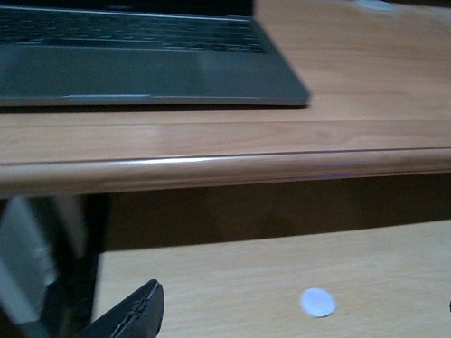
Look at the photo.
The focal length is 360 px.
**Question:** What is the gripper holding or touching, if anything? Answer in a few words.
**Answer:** Nothing that can be seen.

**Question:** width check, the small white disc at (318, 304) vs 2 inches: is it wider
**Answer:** no

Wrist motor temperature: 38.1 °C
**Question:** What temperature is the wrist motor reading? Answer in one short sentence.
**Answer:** The wrist motor reads 38.1 °C.

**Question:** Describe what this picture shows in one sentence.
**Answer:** A laptop sits on a light wooden desk with a rounded front edge, and below it is a pale surface with a round white object on it, with a dark gripper tip at the bottom of the view.

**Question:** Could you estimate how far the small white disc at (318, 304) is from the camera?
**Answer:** ~10.4 inches

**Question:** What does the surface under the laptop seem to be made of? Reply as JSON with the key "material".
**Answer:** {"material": "wood"}

